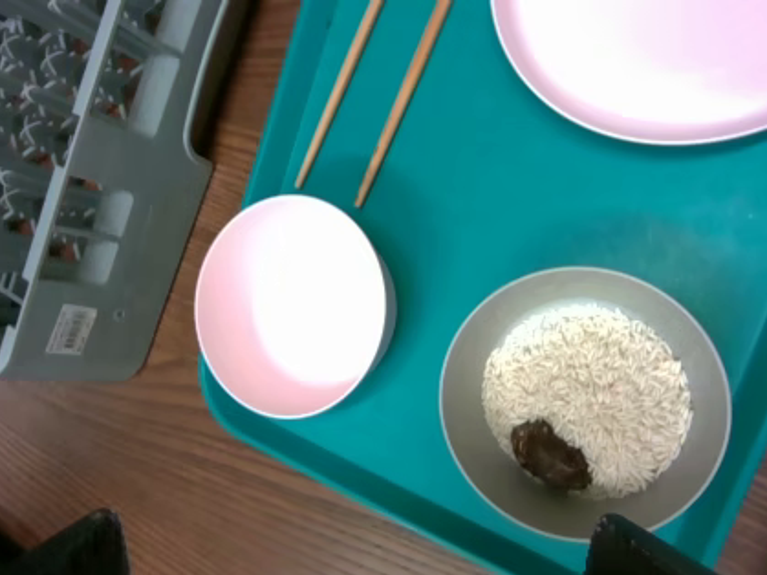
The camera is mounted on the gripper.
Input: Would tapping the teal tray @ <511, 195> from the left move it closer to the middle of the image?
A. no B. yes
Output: A. no
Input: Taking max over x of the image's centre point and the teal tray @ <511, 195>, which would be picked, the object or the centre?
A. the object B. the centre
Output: A. the object
